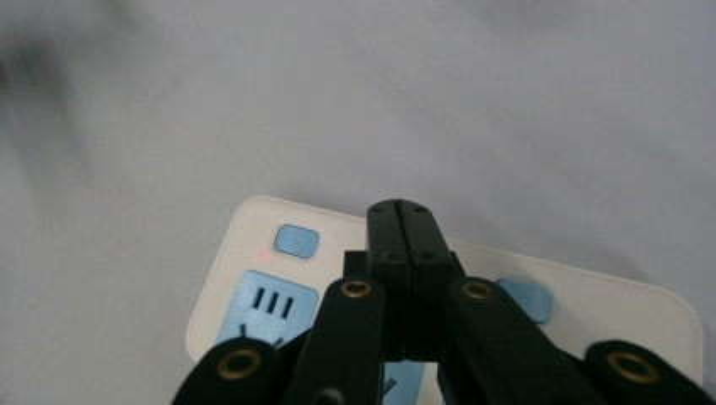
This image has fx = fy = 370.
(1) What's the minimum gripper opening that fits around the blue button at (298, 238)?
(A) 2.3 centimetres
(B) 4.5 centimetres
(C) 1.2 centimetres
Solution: C
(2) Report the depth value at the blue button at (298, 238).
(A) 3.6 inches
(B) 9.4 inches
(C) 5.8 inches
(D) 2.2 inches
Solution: C
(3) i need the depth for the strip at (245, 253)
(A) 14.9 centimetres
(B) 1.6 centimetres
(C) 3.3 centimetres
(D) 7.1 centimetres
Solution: A
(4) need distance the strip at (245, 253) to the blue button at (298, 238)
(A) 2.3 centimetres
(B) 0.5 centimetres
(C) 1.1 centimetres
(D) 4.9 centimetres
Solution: A
